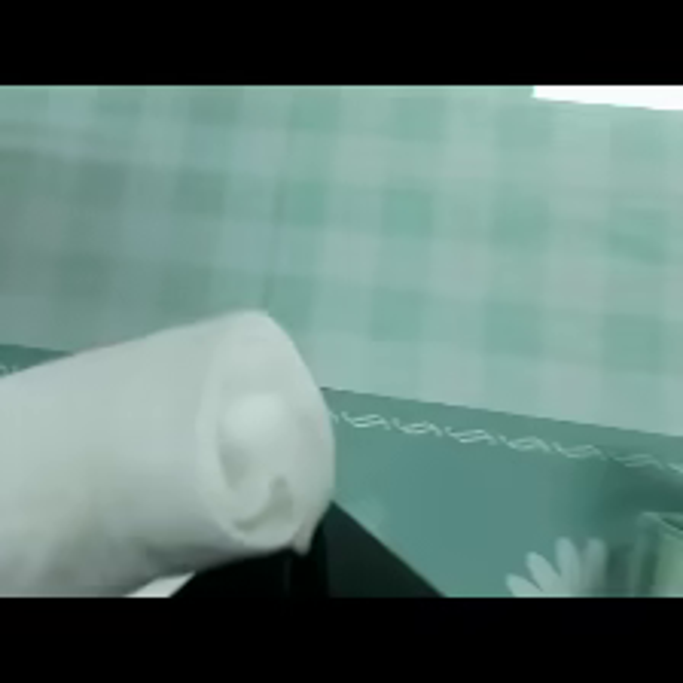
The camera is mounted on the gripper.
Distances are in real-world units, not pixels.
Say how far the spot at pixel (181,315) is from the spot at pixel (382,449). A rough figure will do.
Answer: Approx. 17 cm
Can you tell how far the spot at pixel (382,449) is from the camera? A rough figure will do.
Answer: Approx. 47 cm
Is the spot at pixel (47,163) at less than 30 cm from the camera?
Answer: No
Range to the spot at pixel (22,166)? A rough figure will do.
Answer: Approx. 54 cm
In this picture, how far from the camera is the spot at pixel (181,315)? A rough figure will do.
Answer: Approx. 50 cm
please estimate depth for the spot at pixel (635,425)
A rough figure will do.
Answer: Approx. 45 cm
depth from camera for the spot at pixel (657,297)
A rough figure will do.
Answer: Approx. 46 cm
